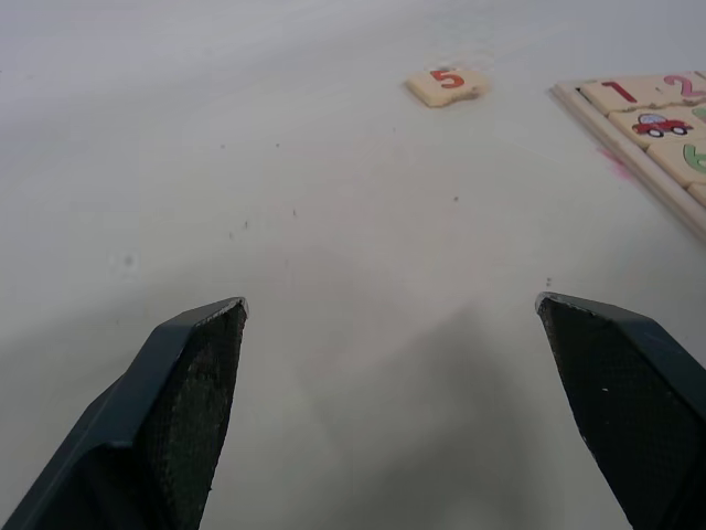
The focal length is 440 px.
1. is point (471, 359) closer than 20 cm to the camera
yes
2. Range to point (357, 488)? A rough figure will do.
10 cm
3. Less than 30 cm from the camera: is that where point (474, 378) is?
yes
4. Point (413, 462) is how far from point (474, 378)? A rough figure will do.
3 cm
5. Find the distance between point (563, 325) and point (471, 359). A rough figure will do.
4 cm
